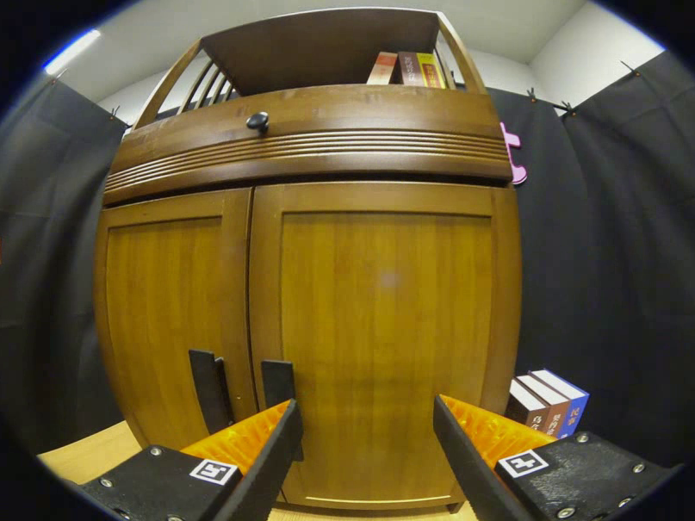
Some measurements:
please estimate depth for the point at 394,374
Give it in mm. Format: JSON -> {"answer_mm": 256}
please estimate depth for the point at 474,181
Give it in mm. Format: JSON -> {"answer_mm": 264}
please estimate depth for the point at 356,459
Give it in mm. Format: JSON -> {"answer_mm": 254}
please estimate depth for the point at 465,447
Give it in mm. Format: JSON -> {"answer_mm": 79}
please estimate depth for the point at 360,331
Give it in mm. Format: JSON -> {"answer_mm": 262}
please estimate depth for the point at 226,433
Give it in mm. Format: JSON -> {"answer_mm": 93}
